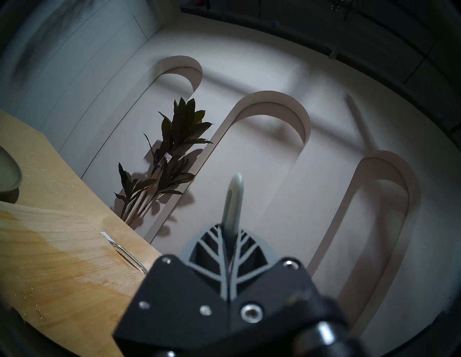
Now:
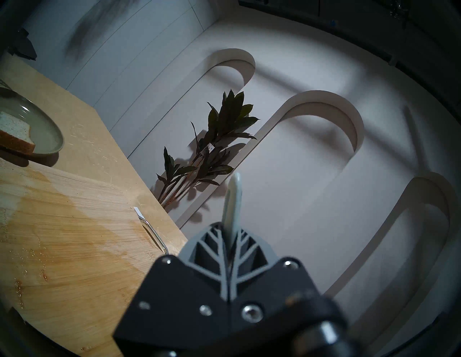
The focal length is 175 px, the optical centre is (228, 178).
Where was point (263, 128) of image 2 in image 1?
[217, 132]
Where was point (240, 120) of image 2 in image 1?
[194, 126]
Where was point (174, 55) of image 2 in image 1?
[119, 66]
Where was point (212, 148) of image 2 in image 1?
[170, 157]
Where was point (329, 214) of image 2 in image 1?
[290, 204]
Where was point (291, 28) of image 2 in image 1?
[234, 32]
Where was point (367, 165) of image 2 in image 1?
[317, 154]
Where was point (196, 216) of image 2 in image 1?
[164, 230]
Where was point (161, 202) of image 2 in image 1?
[125, 222]
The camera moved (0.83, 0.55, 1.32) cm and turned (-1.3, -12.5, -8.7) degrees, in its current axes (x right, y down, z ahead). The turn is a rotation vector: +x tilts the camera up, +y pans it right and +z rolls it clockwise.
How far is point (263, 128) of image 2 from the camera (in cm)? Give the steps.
Same point in image 1: (217, 132)
Lens distortion: small
With the camera's turn undone = (217, 132) rotated by (1.3, 12.5, 8.7) degrees = (263, 129)
Shift in y = 129 - 128 = 1 px, too small to triangulate
Depth by eye ≈ 169.0 cm
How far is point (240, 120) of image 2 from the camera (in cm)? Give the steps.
Same point in image 1: (194, 126)
Lens distortion: small
With the camera's turn undone = (194, 126) rotated by (1.3, 12.5, 8.7) degrees = (241, 121)
Shift in x = 241 - 240 = 1 px, too small to triangulate
Depth by eye ≈ 148.2 cm
